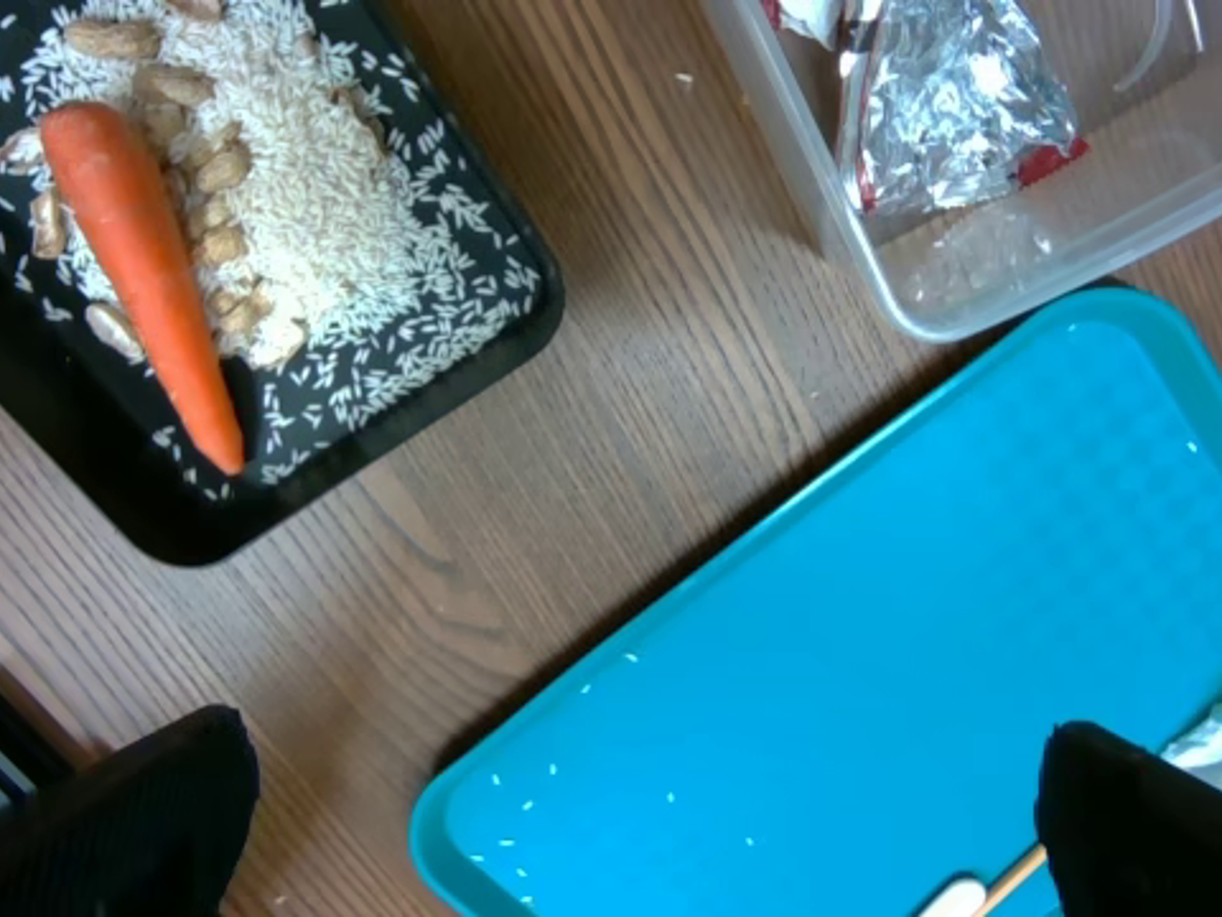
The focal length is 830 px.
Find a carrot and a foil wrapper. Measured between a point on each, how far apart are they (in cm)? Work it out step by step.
Carrot: at (100, 161), depth ≈ 25.9 cm
Foil wrapper: at (955, 110), depth ≈ 28.2 cm
Difference across the image ≈ 28.0 cm
Depth difference = 28.2 - 25.9 = 2.3 cm
Distance = √(difference across the image² + depth difference²) = √(28.0² + 2.3²) = 28.1 cm
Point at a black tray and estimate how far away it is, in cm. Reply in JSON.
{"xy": [90, 408], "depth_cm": 31.1}
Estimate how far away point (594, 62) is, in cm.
29.9
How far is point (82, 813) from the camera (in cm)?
6.8
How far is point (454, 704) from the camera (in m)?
0.376
